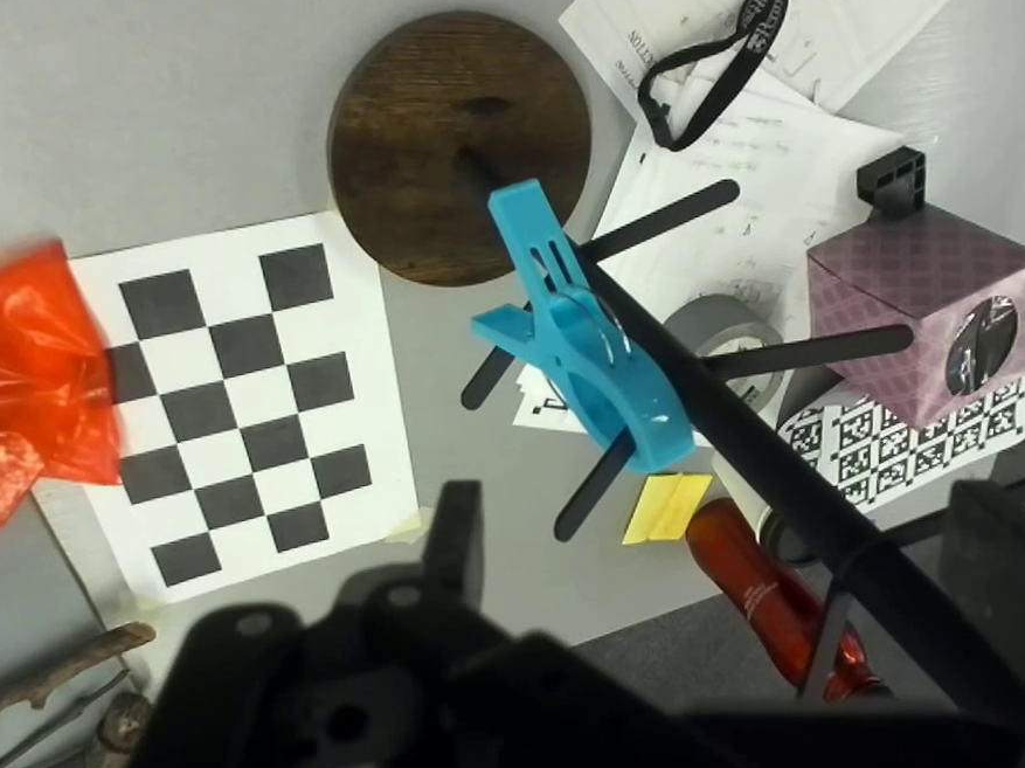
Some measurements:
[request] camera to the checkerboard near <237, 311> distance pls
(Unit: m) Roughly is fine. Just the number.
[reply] 0.54
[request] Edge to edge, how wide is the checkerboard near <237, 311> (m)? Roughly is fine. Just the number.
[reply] 0.18
